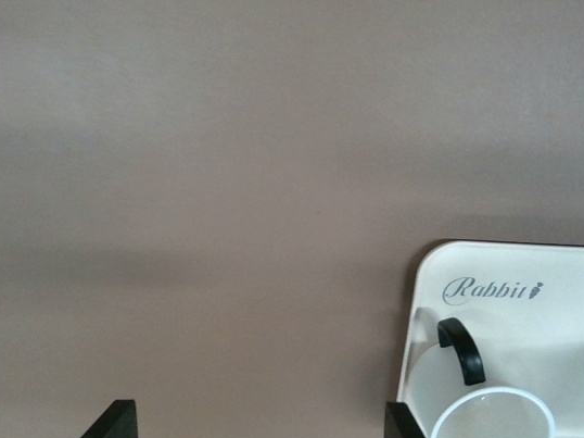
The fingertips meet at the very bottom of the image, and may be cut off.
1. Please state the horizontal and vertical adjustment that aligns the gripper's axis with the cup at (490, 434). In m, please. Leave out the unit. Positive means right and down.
+0.191, +0.105
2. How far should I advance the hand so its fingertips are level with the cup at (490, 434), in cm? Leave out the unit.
19.9
